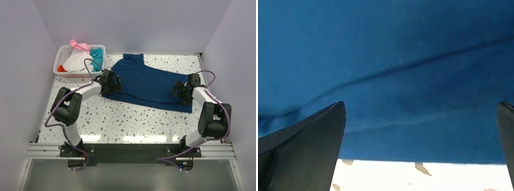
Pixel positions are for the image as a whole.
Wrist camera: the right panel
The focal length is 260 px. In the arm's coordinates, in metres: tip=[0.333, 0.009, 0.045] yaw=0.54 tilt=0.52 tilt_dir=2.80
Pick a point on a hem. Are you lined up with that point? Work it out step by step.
Hem: pixel (424, 138)
Going straight down, the gripper lands at: (437, 82)
Gap right in the picture ≈ -0.010 m
Gap up in the picture ≈ -0.054 m
Picture right, in the arm's axes = (cos(yaw), sin(yaw)) = (cos(0.54), sin(0.54)) = (0.858, 0.514)
Picture up, in the arm's axes = (-sin(yaw), cos(yaw)) = (-0.514, 0.858)
Move = gap right · picture right + gap up · picture up = -0.010 · (0.858, 0.514) + (-0.054) · (-0.514, 0.858) = (0.019, -0.051) m
Target = tip + move = (0.333, 0.009) + (0.019, -0.051) = (0.352, -0.042) m
Length of the move = √(0.019² + (-0.051)²) = 0.054 m
Lined up (within 0.02 m)? 0.054 ≥ 0.02, so no
